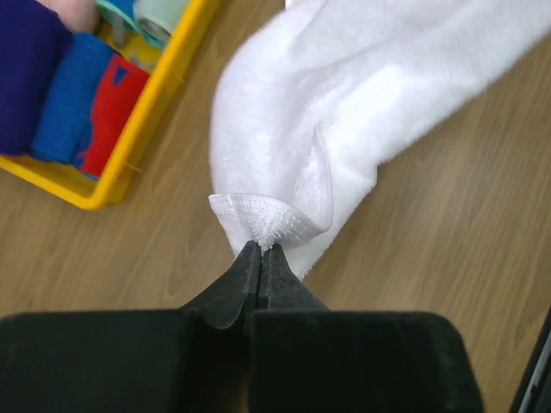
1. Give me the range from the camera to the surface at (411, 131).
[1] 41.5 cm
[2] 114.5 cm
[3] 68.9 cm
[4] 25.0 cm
[4] 25.0 cm
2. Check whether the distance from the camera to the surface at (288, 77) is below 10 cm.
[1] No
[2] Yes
[1] No
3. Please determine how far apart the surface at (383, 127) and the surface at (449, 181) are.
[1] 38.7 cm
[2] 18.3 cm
[2] 18.3 cm
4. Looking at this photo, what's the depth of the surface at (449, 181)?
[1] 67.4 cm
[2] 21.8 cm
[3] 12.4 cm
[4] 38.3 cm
[4] 38.3 cm
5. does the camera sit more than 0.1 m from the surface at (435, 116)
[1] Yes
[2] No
[1] Yes
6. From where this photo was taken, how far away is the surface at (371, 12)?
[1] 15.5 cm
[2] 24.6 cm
[2] 24.6 cm
